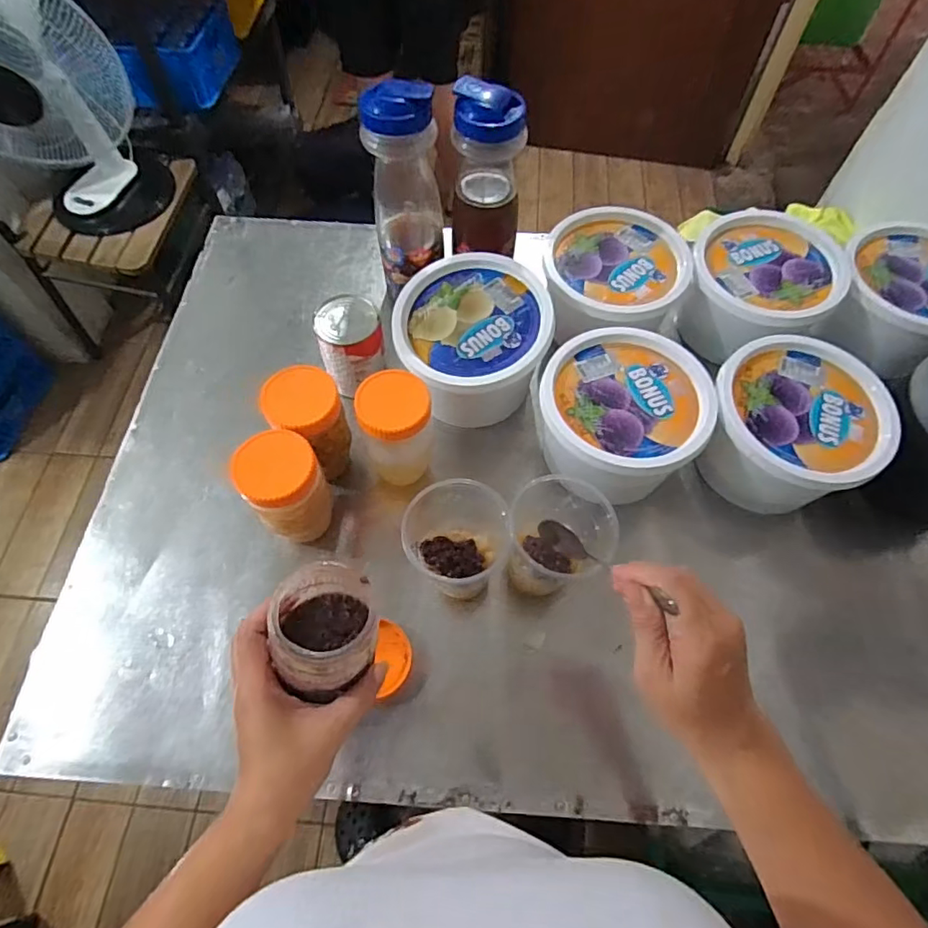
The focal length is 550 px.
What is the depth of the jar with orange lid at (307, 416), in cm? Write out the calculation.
Edge pixels: (263, 384), (350, 463)
Real size ~ 12.0 cm
Size in pixels = sqrt((350 - 263)**2 + (463 - 384)**2) = 118 px
Distance = focal length * real size / size in pixels = 550 * 12.0 / 118 = 55.9 cm
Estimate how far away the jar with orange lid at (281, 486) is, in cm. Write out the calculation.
Edge pixels: (246, 439), (327, 530)
Real size ~ 11.7 cm
Size in pixels = sqrt((327 - 246)**2 + (530 - 439)**2) = 122 px
Distance = focal length * real size / size in pixels = 550 * 11.7 / 122 = 52.7 cm
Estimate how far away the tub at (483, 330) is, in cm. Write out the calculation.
Edge pixels: (473, 253), (473, 428)
Real size ~ 20.2 cm
Size in pixels = 428 - 253 = 175 px
Distance = focal length * real size / size in pixels = 550 * 20.2 / 175 = 63.5 cm
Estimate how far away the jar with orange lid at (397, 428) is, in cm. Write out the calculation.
Edge pixels: (394, 369), (394, 486)
Real size ~ 12.0 cm
Size in pixels = 486 - 369 = 117 px
Distance = focal length * real size / size in pixels = 550 * 12.0 / 117 = 56.4 cm
